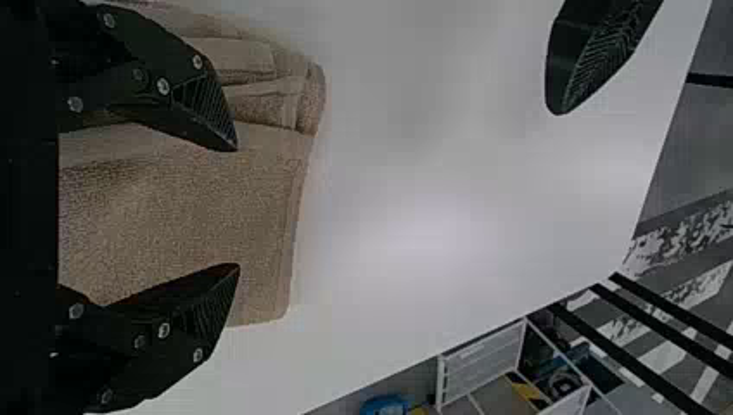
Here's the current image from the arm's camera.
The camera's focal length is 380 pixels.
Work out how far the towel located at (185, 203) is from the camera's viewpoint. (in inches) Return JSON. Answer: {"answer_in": 9.4}
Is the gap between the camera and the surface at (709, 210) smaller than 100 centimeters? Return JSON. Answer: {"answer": false}
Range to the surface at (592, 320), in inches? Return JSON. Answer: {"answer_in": 100.9}
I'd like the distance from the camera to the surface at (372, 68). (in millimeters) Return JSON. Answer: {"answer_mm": 286}
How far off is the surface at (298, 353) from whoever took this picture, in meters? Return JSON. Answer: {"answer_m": 0.366}
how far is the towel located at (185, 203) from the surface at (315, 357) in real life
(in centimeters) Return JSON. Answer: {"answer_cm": 21.6}
